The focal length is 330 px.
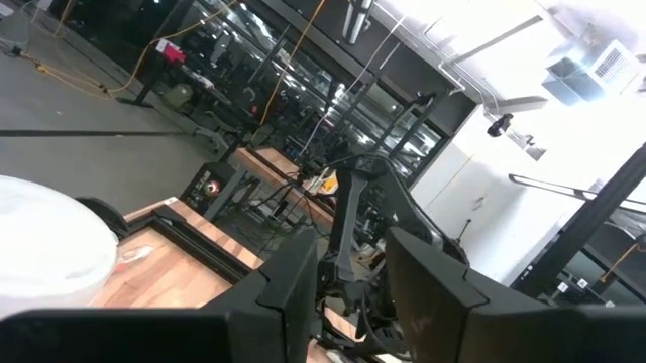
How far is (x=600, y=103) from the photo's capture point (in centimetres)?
261.7

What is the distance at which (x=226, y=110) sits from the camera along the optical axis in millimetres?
4431

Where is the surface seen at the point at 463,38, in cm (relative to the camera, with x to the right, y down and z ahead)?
(162.5, -171.0, 380.1)

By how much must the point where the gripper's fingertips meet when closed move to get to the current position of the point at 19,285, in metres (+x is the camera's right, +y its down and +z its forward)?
(-0.157, 0.030, 0.046)

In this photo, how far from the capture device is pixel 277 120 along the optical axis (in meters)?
4.53

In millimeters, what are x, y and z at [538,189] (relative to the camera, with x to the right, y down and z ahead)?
(2806, 58, 4263)

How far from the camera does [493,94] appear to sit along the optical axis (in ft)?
14.62

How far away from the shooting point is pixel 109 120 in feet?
10.67

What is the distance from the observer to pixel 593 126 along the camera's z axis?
3.33 m

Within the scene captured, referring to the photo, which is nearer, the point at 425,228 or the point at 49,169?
the point at 425,228

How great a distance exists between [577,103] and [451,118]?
7.191 ft

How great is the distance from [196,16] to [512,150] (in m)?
4.78

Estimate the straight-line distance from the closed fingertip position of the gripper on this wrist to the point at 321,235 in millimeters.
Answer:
1833

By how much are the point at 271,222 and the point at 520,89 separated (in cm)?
340.7

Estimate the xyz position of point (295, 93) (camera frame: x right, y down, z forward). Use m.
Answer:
(-0.414, -1.272, 4.547)

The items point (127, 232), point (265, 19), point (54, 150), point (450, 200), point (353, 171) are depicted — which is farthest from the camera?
point (450, 200)

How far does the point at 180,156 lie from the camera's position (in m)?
3.71

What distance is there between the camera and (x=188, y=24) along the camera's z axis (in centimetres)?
439.5

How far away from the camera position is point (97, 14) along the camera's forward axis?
4.37m

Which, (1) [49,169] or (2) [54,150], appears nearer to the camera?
(1) [49,169]

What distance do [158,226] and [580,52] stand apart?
123.46 inches

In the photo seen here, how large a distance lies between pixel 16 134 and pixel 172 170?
4.080 feet

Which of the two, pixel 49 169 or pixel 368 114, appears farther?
pixel 368 114

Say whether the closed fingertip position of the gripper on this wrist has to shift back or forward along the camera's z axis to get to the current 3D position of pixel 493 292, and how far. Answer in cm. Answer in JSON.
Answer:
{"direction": "back", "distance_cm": 4.7}

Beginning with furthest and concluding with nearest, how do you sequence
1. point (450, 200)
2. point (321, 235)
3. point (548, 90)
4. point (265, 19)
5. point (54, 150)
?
1. point (450, 200)
2. point (265, 19)
3. point (548, 90)
4. point (54, 150)
5. point (321, 235)

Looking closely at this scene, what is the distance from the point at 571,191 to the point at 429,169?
178.5cm

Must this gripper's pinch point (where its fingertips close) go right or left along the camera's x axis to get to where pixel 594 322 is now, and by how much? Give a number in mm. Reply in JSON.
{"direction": "right", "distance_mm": 19}
